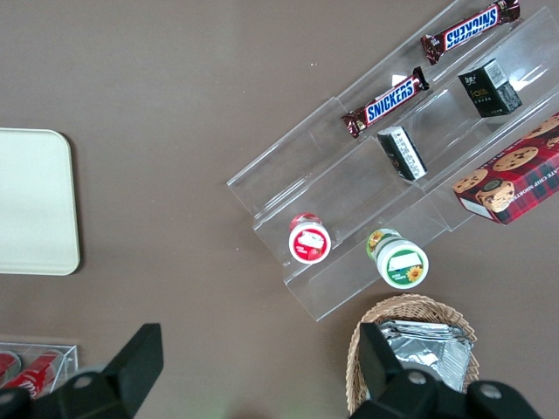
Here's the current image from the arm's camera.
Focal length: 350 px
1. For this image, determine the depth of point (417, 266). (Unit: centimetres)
37 centimetres.
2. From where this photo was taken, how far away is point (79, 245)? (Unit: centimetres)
62 centimetres.
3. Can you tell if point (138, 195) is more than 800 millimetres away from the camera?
No.
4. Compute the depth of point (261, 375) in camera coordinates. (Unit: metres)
0.67 metres.
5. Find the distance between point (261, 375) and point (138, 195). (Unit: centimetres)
41 centimetres.
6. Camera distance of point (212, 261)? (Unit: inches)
25 inches.
